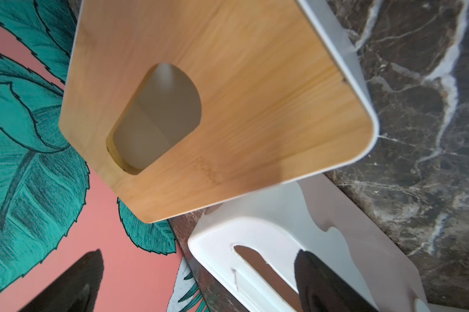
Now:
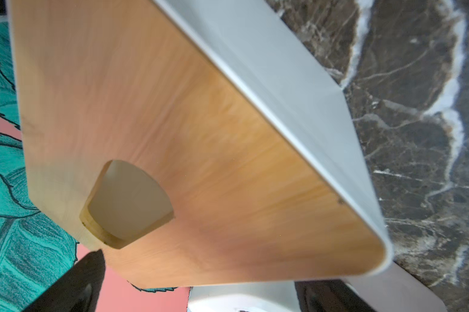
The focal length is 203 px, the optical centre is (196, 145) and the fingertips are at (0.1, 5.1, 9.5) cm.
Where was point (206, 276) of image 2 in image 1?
[216, 190]
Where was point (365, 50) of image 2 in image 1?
[381, 12]
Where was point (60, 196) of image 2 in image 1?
[92, 117]
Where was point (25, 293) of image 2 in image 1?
[38, 221]
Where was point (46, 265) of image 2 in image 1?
[58, 201]
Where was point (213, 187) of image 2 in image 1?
[242, 82]
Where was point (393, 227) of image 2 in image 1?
[383, 192]
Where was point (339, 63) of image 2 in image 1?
[357, 25]
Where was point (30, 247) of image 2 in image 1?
[47, 181]
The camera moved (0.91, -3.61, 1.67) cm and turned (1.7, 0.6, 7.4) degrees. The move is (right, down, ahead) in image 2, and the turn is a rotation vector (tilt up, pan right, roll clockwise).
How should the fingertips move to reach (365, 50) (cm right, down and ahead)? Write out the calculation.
Same point in image 1: (381, 12)
Lens distortion: small
Corrected for the turn = (381, 12) rotated by (-1.7, -0.6, -7.4) degrees = (356, 0)
Parallax in y = 0 - 50 = -50 px
Pixels from centre = 0 - 145 = -145 px
Depth = (focal length * move down - pixels from centre * move ahead) / parallax = (203 * (-3.61) - (-145) * 1.67) / (-50) = (-732.83 - (-242.15)) / (-50) = -490.68 / (-50) = 9.8 cm
Right of the camera ≈ 8.2 cm
Down from the camera ≈ -4.3 cm
From the fingertips = (right, down, depth) - fingertips = (8.2, -4.3, 9.8) - (0.1, 5.1, 9.5) = (8.1, -9.4, 0.3) cm
Is that point where the fingertips would close? no
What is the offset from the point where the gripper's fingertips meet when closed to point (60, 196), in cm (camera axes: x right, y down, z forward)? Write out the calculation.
Same point in image 1: (92, 117)
Lens distortion: small, but non-square pixels can throw off triangulation
Estimated depth ≈ 13.2 cm
Right of the camera ≈ -8.8 cm
Down from the camera ≈ 3.1 cm
From the fingertips = (right, down, depth) - fingertips = (-8.8, 3.1, 13.2) - (0.1, 5.1, 9.5) = (-8.9, -2.0, 3.7) cm
Is that point where the fingertips would close? no
